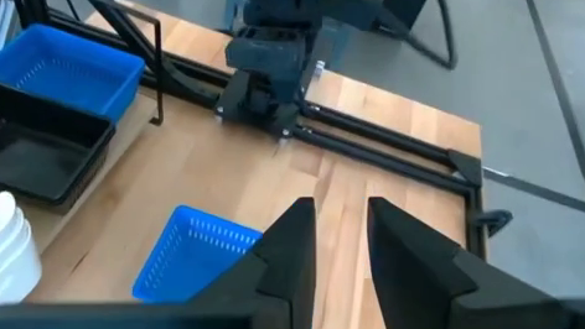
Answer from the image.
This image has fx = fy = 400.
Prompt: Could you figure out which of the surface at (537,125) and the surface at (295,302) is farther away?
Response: The surface at (537,125)

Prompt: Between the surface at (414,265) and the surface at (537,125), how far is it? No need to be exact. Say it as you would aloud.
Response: Two hundred sixty centimetres

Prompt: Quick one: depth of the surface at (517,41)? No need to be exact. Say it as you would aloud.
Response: Two hundred eighty-two centimetres

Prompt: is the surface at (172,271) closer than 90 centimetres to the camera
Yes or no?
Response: Yes

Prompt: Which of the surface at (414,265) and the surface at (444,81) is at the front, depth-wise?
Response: The surface at (414,265)

